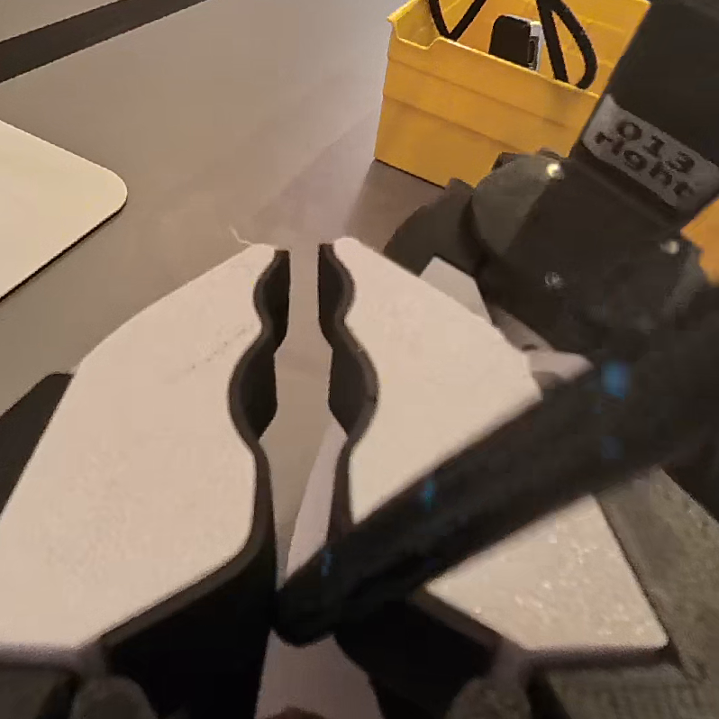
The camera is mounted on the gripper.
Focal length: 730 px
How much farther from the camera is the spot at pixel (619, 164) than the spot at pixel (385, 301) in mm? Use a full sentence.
Seen from the camera, the spot at pixel (619, 164) lies further off than the spot at pixel (385, 301) by about 115 mm.
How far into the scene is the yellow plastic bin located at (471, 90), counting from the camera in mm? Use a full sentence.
The distance between the lens and the yellow plastic bin located at (471, 90) is 443 mm.
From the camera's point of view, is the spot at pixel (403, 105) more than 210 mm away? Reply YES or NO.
YES
